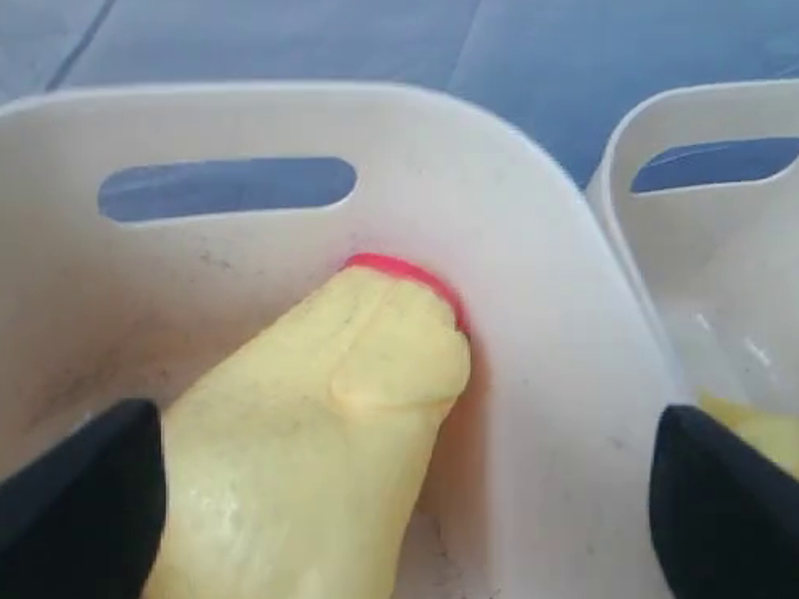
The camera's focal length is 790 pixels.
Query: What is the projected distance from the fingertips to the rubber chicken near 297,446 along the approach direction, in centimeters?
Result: Looks like 8.3 cm.
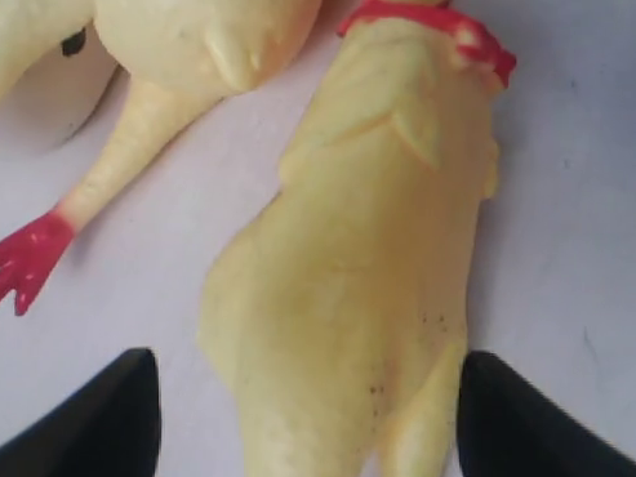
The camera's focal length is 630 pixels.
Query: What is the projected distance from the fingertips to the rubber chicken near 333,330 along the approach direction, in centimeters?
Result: Looks like 2.7 cm.
